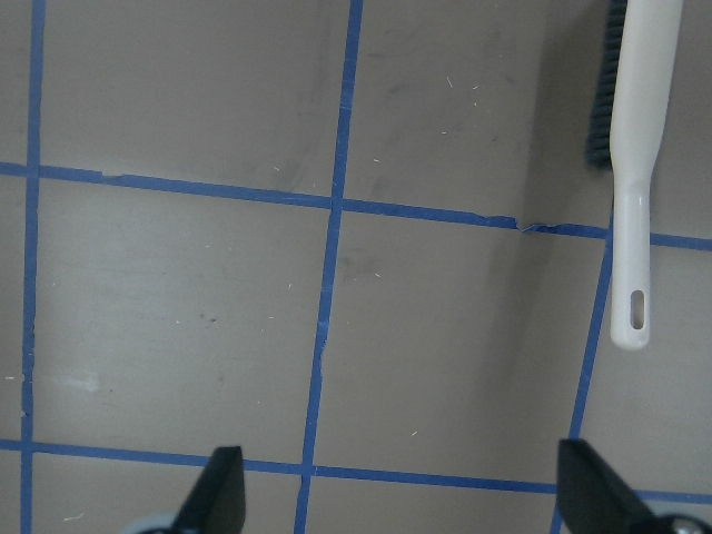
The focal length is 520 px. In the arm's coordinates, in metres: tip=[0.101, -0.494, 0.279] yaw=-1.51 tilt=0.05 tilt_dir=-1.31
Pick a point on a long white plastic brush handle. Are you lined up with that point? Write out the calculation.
Long white plastic brush handle: pixel (651, 28)
Spot straight below the gripper: (357, 306)
Error right in the image ~ 0.207 m
Error up in the image ~ 0.202 m
Image right, in the arm's axes = (cos(yaw), sin(yaw)) = (cos(-1.51), sin(-1.51)) = (0.061, -0.998)
Image up, in the arm's axes = (-sin(yaw), cos(yaw)) = (0.998, 0.061)
Move = error right * image right + error up * image up = 0.207 * (0.061, -0.998) + 0.202 * (0.998, 0.061) = (0.214, -0.194) m
Target = tip + move = (0.101, -0.494) + (0.214, -0.194) = (0.315, -0.688) m
Length of the move = sqrt(0.214**2 + (-0.194)**2) = 0.289 m
Lined up (within 0.02 m)? 0.289 >= 0.02, so no
